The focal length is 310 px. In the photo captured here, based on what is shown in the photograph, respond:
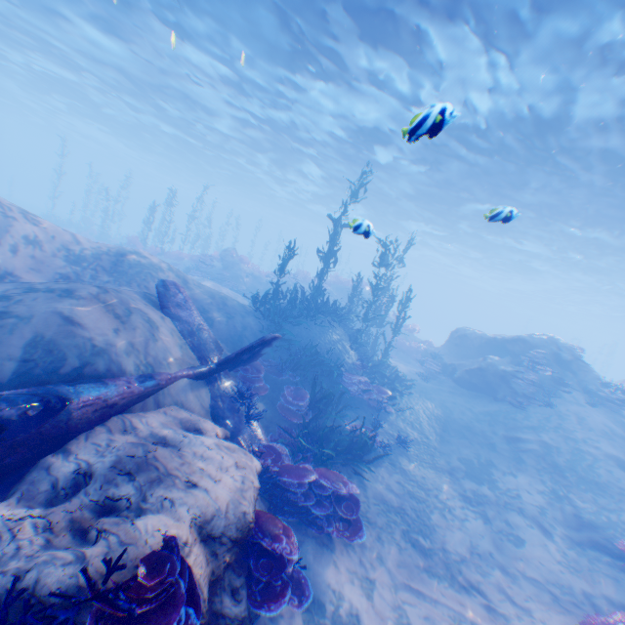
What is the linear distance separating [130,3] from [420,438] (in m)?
22.5

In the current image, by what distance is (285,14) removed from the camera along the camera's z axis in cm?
1183

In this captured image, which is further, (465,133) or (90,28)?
(90,28)

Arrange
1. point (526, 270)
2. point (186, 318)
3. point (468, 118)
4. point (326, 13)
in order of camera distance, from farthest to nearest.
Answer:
point (526, 270) → point (468, 118) → point (326, 13) → point (186, 318)

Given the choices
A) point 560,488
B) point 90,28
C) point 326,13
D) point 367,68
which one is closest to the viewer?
point 560,488

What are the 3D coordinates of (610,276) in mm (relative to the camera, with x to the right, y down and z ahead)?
(28596, -3417, 29953)

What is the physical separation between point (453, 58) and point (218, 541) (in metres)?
15.4

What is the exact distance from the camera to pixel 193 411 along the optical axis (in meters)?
6.24

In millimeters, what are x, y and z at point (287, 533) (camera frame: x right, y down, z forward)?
(-367, 3257, 4602)

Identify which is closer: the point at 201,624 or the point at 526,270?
the point at 201,624

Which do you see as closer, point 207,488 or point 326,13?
point 207,488

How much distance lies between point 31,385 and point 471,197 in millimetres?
25737

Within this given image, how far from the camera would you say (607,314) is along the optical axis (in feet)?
162

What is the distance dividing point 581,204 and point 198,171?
4533cm

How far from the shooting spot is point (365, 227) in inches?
233

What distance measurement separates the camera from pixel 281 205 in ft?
167

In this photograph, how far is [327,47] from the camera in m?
12.8

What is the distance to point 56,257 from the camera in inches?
336

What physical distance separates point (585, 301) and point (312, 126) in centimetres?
4762

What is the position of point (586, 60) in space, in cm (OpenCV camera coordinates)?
(846, -779, 965)

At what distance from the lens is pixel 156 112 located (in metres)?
27.4

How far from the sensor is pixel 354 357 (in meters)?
14.1

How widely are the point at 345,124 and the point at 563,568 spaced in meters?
20.9
